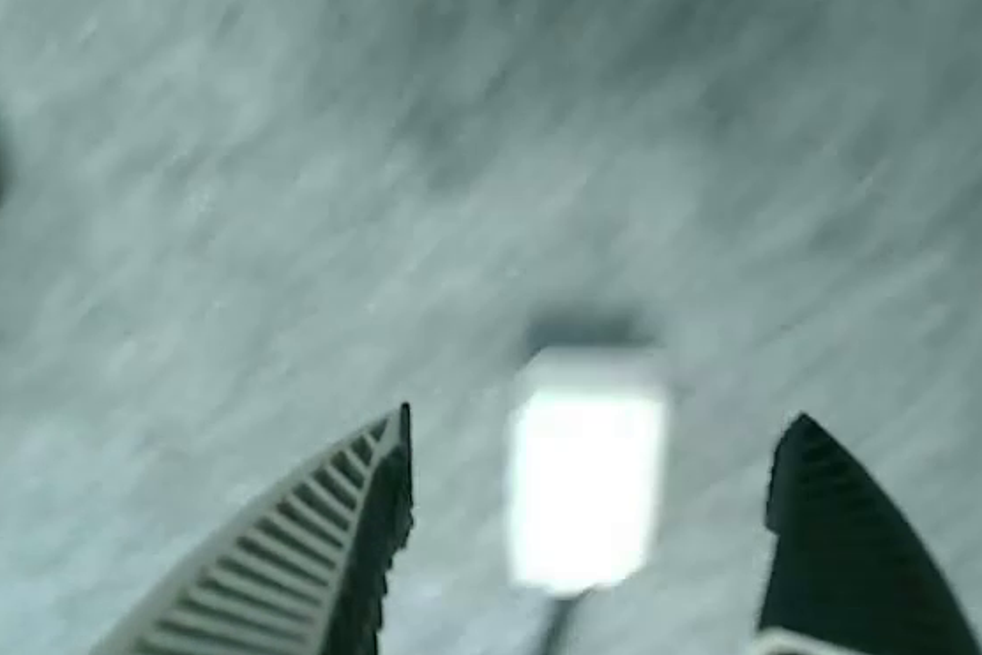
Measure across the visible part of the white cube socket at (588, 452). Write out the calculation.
Physical span ≈ 5.8 cm
Edge pixels: (579, 592), (595, 349)
Span in the image = √((595 - 579)² + (592 - 349)²) = 244 px
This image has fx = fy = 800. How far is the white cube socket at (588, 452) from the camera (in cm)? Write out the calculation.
Depth = focal length · physical span / span in the image = 800 · 5.8 / 244 = 19.0 cm
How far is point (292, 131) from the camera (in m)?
0.176
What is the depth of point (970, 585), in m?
0.202
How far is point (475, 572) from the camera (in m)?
0.213
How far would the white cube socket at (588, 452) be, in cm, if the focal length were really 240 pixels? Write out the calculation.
Depth = focal length · physical span / span in the image = 240 · 5.8 / 244 = 5.7 cm
